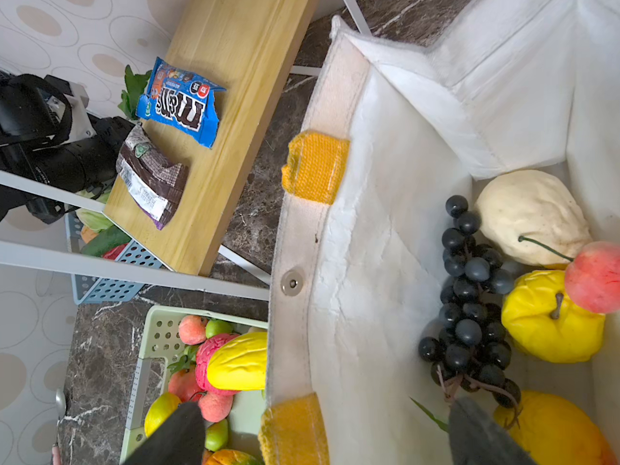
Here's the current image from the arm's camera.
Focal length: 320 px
The sideways correction needed to align the end effector with the white bulb seen at 530,216 is 15.4 centimeters to the right.
Relative to the jaws, the side-to-side position of the yellow fruit seen at 551,321 is 16.0 centimeters to the right.
